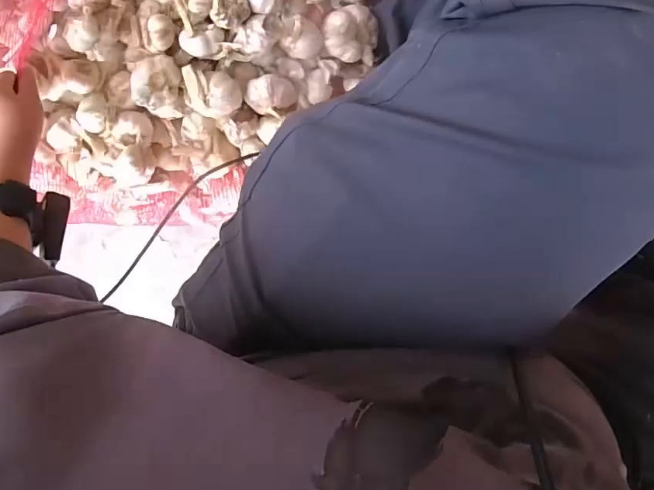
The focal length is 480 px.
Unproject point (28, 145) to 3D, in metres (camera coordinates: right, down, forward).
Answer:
(-0.256, -0.093, 0.349)

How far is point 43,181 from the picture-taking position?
50.6 centimetres

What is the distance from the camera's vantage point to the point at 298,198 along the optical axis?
264 millimetres

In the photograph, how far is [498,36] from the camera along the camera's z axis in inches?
8.08

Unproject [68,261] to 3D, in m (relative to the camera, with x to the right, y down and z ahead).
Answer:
(-0.429, 0.016, 0.710)

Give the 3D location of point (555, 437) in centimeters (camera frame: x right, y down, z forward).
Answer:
(12.1, 9.9, 21.7)

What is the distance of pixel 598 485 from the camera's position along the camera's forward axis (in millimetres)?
210

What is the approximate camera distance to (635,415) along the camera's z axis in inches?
13.24

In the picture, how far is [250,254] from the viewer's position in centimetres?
29.0

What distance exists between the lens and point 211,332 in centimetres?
32.0

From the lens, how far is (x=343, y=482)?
0.445 feet

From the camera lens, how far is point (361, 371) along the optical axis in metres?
0.244
